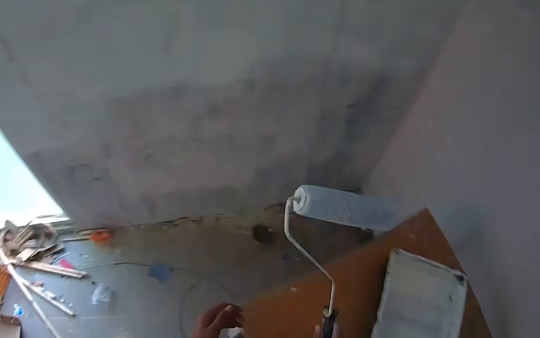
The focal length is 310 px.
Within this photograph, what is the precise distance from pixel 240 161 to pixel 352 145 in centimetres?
55.2

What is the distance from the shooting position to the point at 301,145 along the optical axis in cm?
141.5

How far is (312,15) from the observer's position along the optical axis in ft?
2.881

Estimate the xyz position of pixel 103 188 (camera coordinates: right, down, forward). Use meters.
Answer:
(-0.744, 0.081, 1.243)

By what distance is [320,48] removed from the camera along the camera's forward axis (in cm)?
98.2

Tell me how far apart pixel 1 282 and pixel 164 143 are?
1.266 meters

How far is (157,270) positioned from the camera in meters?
1.448

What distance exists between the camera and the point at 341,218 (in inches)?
21.47

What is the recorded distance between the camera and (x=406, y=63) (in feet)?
3.477

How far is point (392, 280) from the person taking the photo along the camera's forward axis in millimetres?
695

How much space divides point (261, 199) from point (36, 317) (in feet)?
4.638

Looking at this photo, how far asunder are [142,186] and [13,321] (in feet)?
3.607

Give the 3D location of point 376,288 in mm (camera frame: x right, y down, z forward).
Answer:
(280, 289, 707)

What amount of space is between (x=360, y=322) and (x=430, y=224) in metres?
0.416

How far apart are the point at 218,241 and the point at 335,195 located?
1.189 metres

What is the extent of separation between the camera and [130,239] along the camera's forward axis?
1.503m

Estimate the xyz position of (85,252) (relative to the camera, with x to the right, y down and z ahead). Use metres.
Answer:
(-0.971, 0.442, 1.385)

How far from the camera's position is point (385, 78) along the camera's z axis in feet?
3.725
